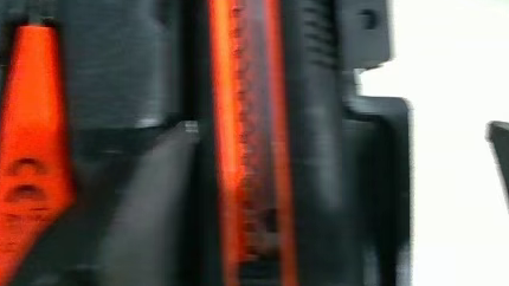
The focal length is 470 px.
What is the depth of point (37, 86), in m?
0.104
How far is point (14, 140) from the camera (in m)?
0.103
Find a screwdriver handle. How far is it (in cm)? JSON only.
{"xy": [319, 213], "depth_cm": 10.7}
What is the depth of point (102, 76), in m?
0.101
